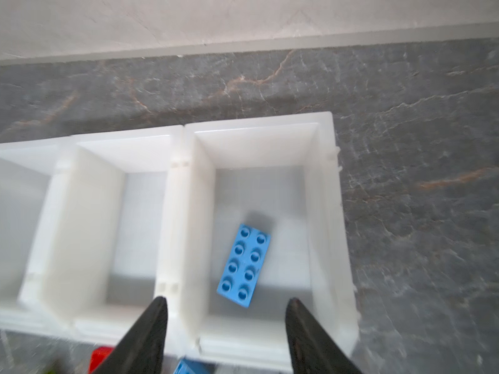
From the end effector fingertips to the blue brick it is 4.1 inches.
